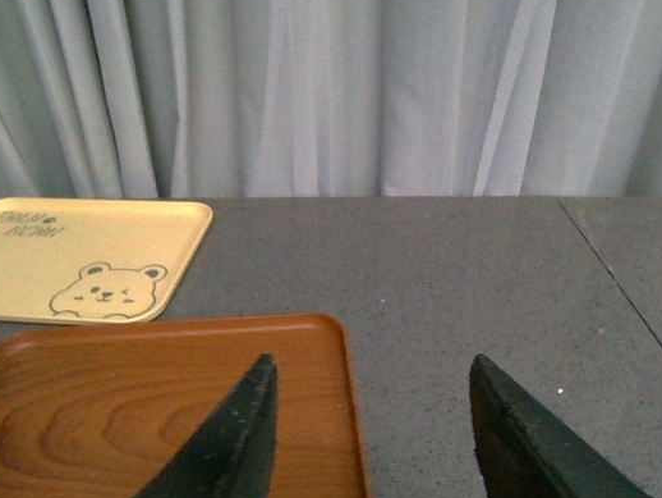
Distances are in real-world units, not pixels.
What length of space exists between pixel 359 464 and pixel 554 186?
0.47 meters

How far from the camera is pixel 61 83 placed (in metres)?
0.60

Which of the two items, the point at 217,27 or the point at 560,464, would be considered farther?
the point at 217,27

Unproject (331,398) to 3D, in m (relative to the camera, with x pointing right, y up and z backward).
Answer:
(0.001, -0.117, -0.396)

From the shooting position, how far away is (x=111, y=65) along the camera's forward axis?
23.19 inches

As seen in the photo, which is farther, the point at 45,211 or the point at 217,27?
the point at 45,211

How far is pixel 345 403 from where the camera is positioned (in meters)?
0.39

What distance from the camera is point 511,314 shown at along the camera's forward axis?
481 mm

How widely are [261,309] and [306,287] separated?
0.177 feet

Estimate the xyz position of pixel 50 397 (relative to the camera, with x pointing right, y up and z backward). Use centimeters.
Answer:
(-22.3, -11.8, -39.9)

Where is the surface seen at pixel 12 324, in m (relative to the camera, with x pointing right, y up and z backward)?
(-0.303, -0.072, -0.479)

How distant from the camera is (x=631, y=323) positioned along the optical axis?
0.47 metres

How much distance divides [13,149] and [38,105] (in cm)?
7.3

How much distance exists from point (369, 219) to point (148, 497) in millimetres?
580

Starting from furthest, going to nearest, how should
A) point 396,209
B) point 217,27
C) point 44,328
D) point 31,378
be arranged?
1. point 396,209
2. point 217,27
3. point 44,328
4. point 31,378

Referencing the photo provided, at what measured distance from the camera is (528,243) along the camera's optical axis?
1.917 feet

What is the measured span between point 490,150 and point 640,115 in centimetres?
20.3

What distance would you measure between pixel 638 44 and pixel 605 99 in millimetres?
68

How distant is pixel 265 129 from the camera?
24.37 inches

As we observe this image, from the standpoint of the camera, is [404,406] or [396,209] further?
[396,209]

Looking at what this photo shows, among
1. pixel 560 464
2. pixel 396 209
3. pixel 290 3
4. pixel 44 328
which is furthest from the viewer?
pixel 396 209

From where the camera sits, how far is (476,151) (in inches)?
24.94

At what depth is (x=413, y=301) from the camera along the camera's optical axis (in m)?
0.50
